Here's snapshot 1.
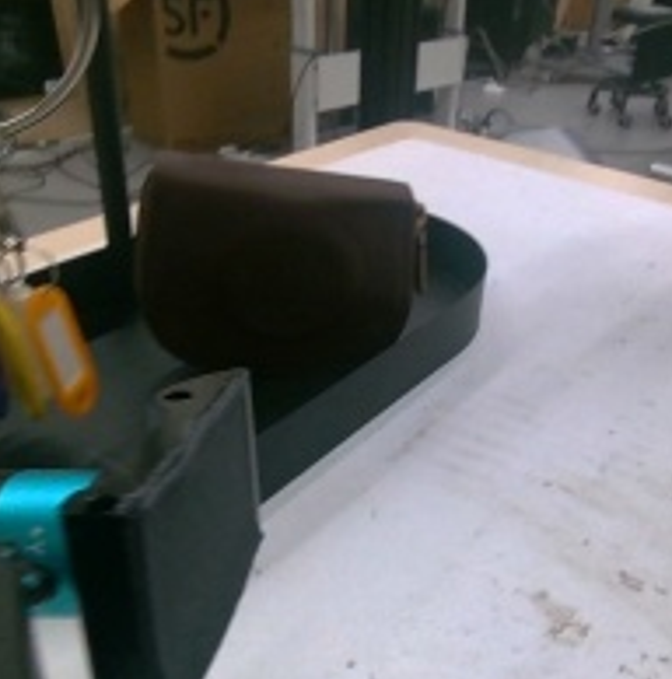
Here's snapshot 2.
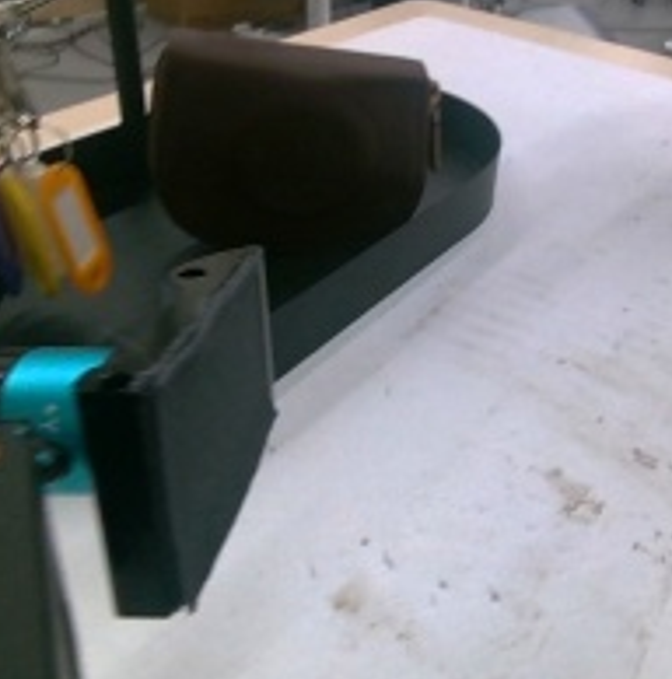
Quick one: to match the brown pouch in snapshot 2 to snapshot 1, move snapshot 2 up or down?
Down.

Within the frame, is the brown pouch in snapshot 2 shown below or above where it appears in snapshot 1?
Above.

